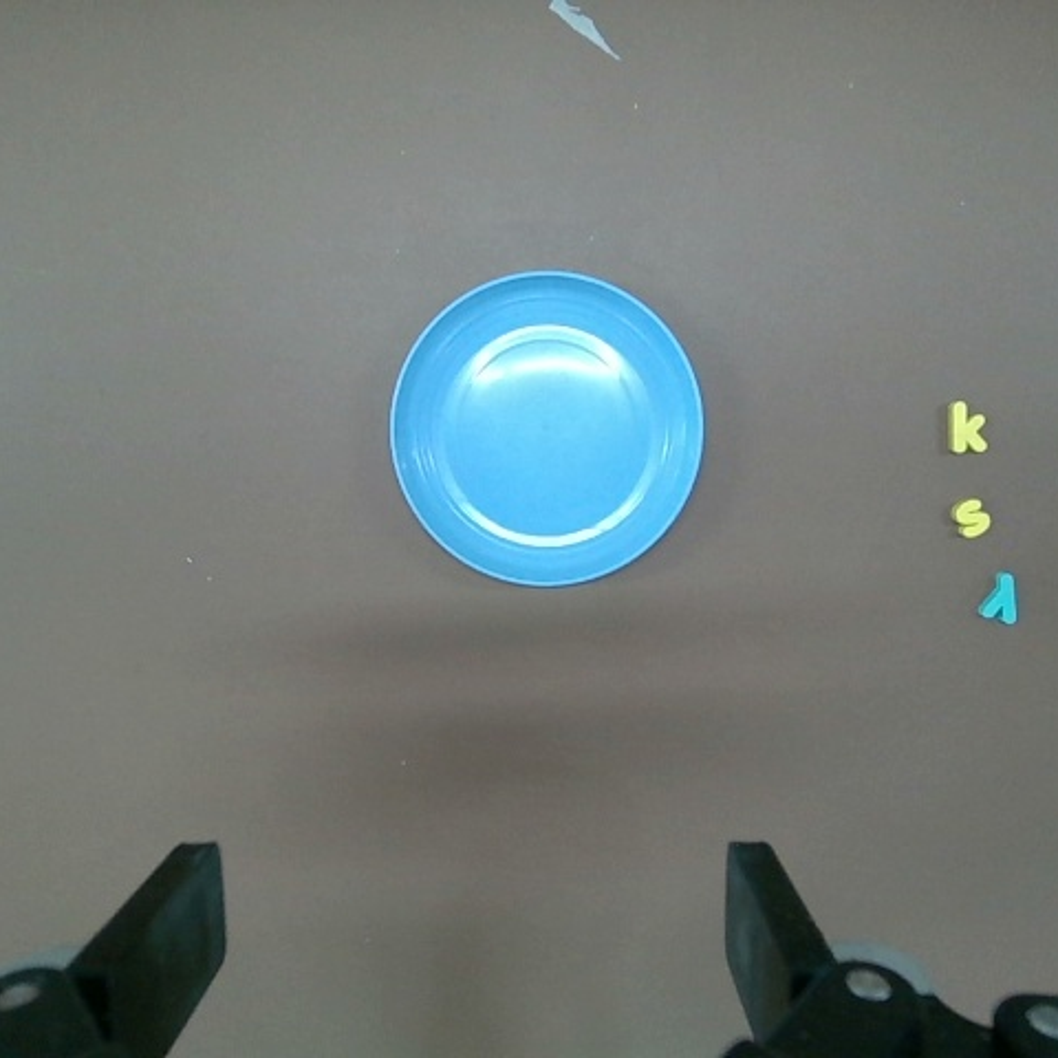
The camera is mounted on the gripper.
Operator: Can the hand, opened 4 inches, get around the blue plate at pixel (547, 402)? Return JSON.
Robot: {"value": false}
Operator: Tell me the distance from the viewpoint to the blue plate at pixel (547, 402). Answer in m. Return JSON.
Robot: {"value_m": 0.553}
